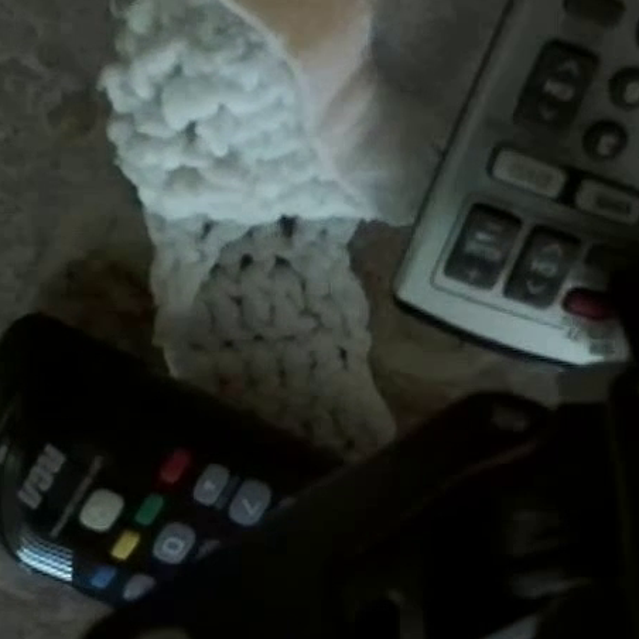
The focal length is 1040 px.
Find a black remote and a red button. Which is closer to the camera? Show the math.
Black remote: pixel (119, 470), depth ~ 19.4 cm
Red button: pixel (584, 300), depth ~ 16.5 cm
Compare the depths: 16.5 < 19.4
Answer: red button
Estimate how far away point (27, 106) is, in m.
0.20
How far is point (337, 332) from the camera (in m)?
0.22
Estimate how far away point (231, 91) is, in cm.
15.4
